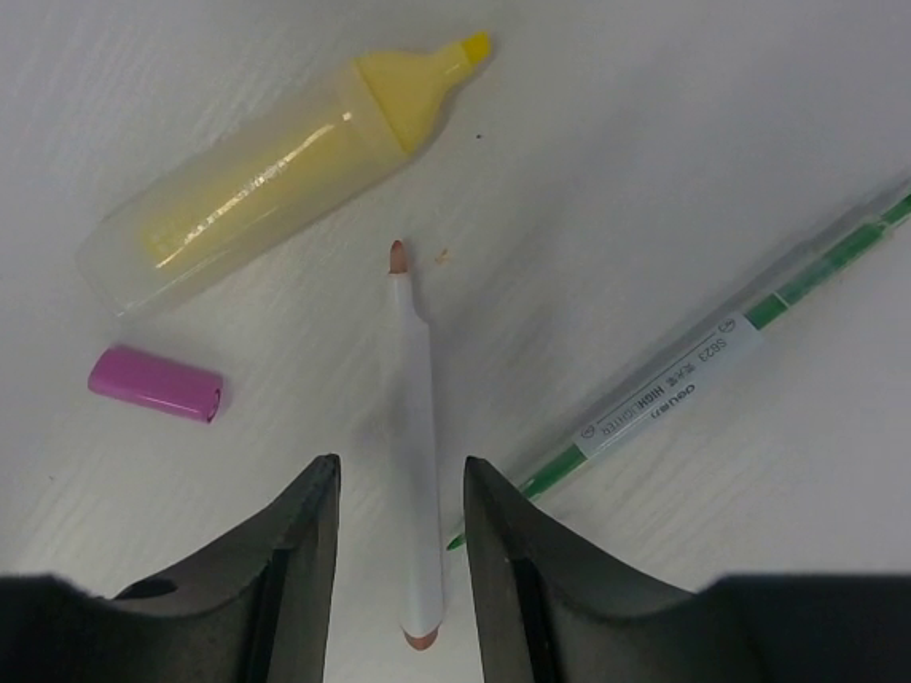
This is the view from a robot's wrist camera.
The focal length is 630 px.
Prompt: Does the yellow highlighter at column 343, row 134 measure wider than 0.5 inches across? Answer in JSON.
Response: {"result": true}

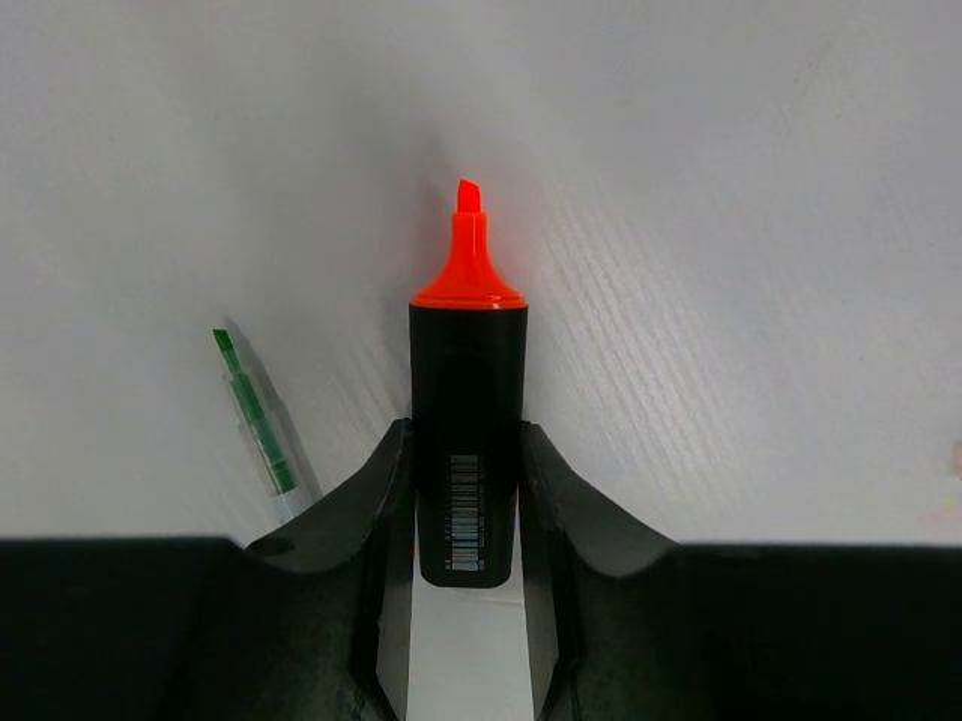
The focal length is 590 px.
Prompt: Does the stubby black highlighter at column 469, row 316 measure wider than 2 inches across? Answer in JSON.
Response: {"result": false}

